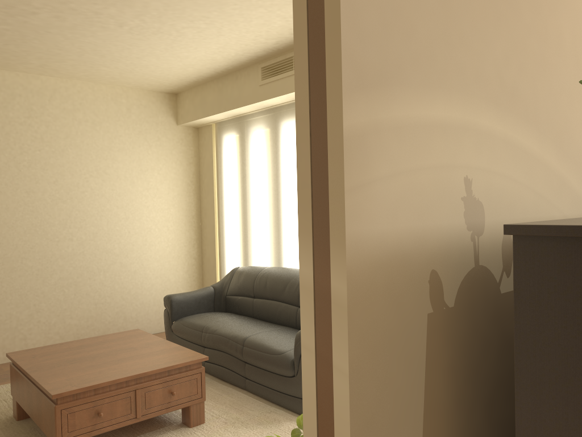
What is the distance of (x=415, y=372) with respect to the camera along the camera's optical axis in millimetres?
894

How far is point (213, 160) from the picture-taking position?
21.0ft

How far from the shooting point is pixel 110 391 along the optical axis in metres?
3.15

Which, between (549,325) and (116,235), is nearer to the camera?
(549,325)

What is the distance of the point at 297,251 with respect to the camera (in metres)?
5.19

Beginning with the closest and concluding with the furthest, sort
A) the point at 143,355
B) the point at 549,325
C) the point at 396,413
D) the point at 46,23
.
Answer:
the point at 549,325 < the point at 396,413 < the point at 143,355 < the point at 46,23

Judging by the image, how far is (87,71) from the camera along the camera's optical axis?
17.3 feet

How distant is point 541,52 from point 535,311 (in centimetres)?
73

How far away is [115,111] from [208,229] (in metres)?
1.83

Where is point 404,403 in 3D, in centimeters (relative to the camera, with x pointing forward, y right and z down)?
(87, 20, 32)

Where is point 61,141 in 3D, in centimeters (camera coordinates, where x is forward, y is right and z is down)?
(553, -252, -85)

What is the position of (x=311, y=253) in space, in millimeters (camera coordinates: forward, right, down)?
(837, 34, 58)

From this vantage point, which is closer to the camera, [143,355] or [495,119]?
[495,119]

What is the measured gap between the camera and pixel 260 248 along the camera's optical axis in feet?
18.6

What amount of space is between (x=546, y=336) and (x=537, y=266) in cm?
11

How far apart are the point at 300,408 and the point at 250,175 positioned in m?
2.86

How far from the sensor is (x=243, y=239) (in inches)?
233

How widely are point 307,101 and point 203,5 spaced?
3189mm

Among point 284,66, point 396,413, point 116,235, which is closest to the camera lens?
point 396,413

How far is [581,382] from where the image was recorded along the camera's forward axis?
755 millimetres

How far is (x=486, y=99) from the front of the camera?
1055 millimetres

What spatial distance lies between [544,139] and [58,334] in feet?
18.1

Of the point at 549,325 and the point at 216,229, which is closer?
the point at 549,325
